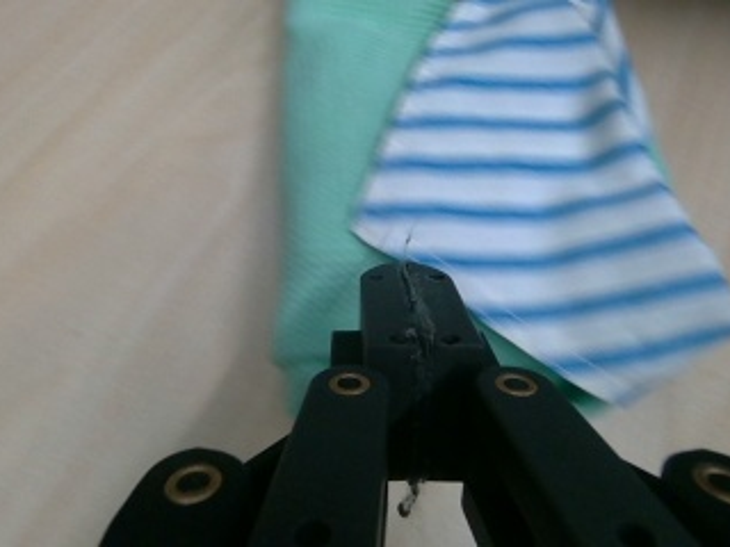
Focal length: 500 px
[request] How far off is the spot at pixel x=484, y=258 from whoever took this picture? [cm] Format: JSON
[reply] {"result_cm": 15.5}
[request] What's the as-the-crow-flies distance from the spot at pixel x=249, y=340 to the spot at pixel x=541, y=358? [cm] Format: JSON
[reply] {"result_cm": 8.4}
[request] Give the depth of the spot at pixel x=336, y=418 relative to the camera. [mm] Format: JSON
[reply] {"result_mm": 64}
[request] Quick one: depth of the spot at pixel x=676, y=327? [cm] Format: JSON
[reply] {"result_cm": 15.8}
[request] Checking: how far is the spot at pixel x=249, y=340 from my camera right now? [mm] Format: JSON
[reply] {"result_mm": 143}
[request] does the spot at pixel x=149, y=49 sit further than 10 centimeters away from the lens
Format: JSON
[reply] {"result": true}
